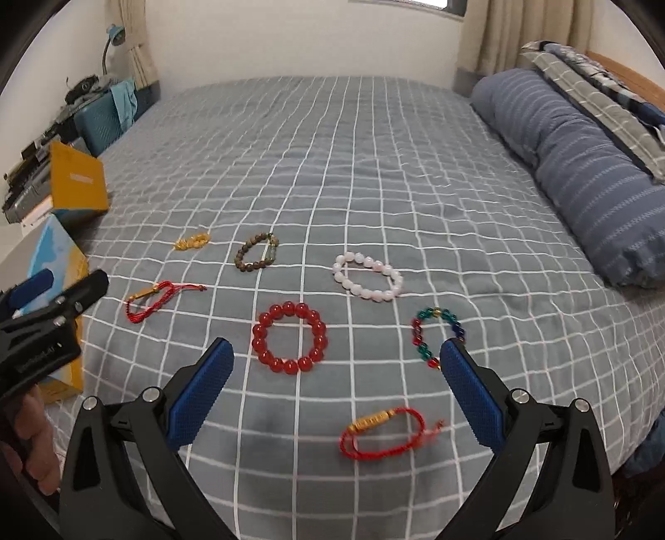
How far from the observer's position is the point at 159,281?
27.0 cm

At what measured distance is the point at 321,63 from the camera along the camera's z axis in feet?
2.688

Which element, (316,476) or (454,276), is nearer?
(316,476)

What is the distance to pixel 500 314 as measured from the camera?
0.260 m

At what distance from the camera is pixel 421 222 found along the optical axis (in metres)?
0.356

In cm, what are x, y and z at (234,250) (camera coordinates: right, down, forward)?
(-13.4, -2.5, 30.5)

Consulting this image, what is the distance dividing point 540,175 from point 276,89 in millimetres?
937

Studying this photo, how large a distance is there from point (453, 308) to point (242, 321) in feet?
0.744

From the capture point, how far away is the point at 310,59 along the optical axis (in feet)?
2.642

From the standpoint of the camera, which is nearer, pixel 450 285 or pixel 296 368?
pixel 296 368

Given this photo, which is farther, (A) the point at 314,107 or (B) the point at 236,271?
(A) the point at 314,107

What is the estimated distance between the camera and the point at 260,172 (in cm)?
44.4

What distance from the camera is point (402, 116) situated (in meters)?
0.681

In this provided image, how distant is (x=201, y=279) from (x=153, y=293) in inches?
2.88

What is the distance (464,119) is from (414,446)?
945 mm

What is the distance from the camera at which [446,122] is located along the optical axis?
26.88 inches

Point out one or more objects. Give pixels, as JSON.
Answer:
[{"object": "red bead bracelet", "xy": [289, 337]}]

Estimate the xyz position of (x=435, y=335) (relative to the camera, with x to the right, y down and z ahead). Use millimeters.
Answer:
(99, 67, 248)
